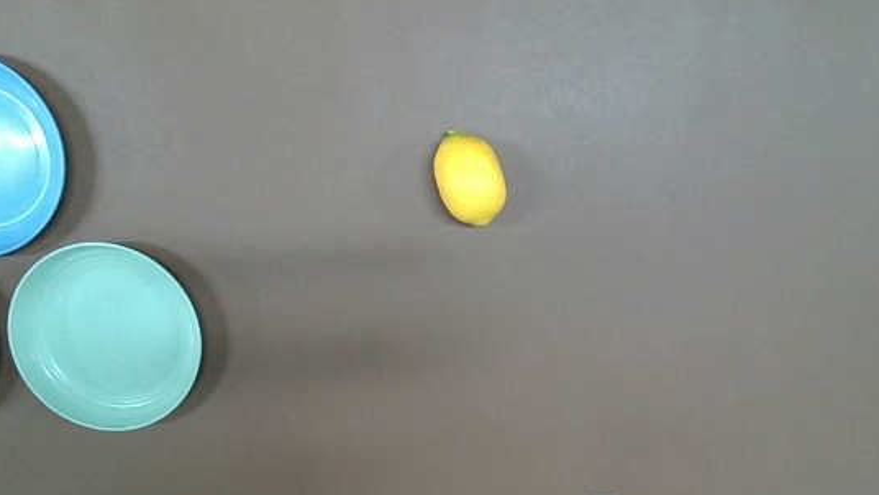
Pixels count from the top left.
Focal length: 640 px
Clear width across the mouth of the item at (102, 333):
182mm
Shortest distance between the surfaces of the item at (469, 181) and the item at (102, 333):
275mm
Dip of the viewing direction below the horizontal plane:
81°
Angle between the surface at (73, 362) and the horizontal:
6°
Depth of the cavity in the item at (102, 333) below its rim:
15mm
